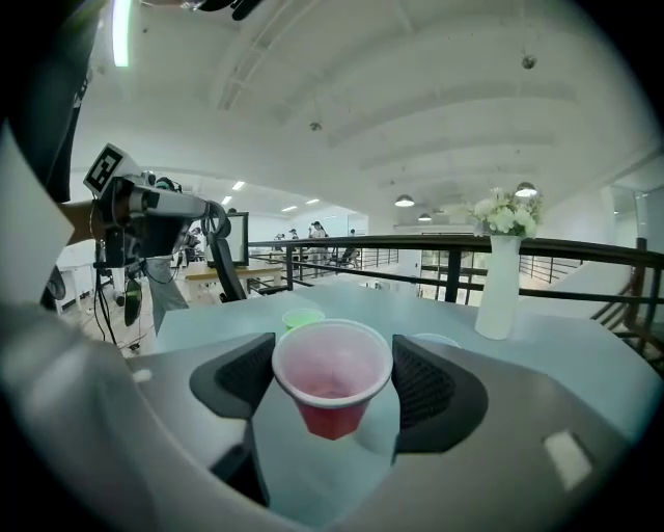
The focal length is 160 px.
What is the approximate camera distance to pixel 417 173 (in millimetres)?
4214

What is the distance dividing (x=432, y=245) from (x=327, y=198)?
164.14 inches

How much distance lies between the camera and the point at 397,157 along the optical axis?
3.691 m

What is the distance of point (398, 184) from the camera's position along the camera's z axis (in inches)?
199.24

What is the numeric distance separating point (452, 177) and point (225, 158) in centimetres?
592.5

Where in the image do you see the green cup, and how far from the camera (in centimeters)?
(304,318), 27.5 centimeters

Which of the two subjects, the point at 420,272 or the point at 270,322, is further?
the point at 420,272

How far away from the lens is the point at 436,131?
2.465m

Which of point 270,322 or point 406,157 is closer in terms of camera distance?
point 270,322

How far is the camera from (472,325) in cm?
34.0

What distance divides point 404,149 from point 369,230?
3.155 meters

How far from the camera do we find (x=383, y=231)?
6514 millimetres

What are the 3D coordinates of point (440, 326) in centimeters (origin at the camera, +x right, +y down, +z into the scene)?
(29.3, 17.4, 36.6)

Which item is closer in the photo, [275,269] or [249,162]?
[275,269]

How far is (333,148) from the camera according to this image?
3543mm

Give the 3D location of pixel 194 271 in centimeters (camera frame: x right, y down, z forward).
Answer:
(-113.6, 7.0, 104.9)

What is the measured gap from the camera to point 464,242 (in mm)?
590

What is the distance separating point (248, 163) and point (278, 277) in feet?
8.904
